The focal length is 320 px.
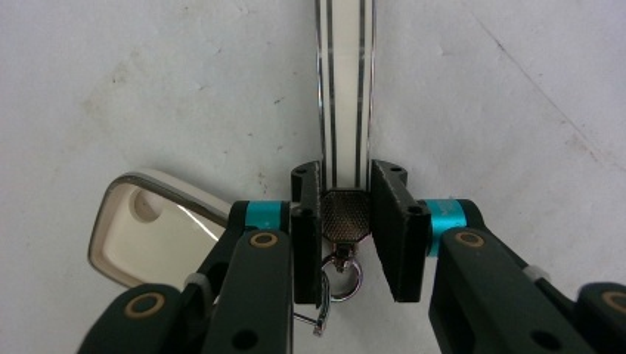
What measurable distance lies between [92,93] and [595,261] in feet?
0.609

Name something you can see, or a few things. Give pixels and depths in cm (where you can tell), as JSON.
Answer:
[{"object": "rounded rectangular mirror-like tag", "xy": [151, 227]}, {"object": "flat silvery strip", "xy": [343, 89], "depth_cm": 10.0}, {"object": "small ring", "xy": [344, 283]}]

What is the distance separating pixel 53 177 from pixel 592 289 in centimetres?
16.8

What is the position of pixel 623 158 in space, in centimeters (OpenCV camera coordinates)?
(9.8, -0.6, 10.0)

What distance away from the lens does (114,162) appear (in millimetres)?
122

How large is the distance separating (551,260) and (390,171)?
6.7 centimetres

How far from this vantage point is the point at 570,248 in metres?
0.104

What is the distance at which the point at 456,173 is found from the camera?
0.107 metres

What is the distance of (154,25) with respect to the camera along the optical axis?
11.6 cm

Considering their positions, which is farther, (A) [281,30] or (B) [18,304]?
(B) [18,304]

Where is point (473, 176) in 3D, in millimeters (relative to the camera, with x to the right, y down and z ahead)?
(53, 0, 106)

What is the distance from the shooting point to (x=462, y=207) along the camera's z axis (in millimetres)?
82

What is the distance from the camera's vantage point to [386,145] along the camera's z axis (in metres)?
0.109

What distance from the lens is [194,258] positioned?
0.120 m

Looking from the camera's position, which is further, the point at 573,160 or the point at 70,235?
the point at 70,235

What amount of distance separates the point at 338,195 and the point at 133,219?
8.3 cm

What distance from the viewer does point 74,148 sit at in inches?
4.85
